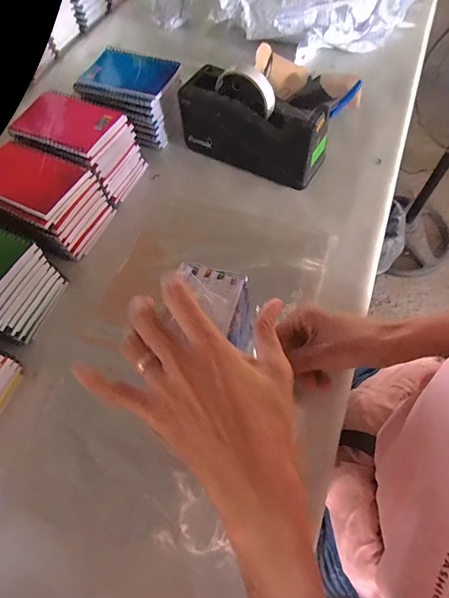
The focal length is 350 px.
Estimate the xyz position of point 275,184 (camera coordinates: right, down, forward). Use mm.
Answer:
(71, -162, 498)

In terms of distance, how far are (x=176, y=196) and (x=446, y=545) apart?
0.46 metres

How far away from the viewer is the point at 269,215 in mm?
475

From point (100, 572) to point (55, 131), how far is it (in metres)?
0.47

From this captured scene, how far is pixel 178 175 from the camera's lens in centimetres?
52.5

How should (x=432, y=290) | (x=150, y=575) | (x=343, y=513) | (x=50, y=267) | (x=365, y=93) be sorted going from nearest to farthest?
(x=150, y=575)
(x=343, y=513)
(x=50, y=267)
(x=365, y=93)
(x=432, y=290)

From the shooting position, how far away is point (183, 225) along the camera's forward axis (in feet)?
1.57

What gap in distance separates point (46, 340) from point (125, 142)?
0.28 m

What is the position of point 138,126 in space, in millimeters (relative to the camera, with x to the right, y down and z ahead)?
(-124, -249, 510)

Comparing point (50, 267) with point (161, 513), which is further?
point (50, 267)

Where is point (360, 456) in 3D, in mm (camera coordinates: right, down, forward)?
(144, 166, 373)

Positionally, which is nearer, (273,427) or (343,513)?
(273,427)

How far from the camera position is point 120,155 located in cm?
47.8

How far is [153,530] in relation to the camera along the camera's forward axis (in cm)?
31.1

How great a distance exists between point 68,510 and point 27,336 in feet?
0.62

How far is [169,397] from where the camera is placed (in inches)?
8.64

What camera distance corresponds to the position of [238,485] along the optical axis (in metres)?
0.20

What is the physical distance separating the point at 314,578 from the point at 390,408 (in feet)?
0.72

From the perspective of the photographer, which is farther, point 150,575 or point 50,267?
point 50,267

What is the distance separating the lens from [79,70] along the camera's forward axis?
24.22 inches

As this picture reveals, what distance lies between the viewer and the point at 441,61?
857 millimetres

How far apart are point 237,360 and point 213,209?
0.31 m

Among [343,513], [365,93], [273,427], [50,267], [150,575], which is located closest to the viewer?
[273,427]
